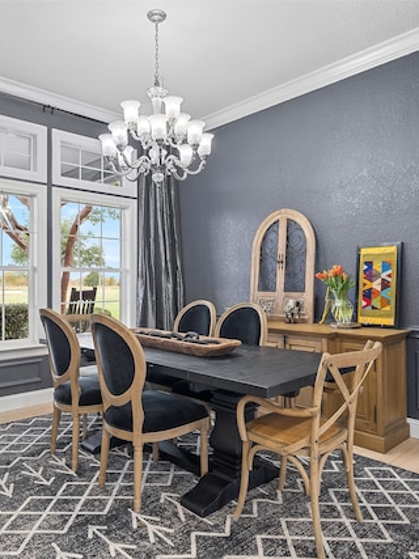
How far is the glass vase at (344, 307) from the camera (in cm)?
360.4
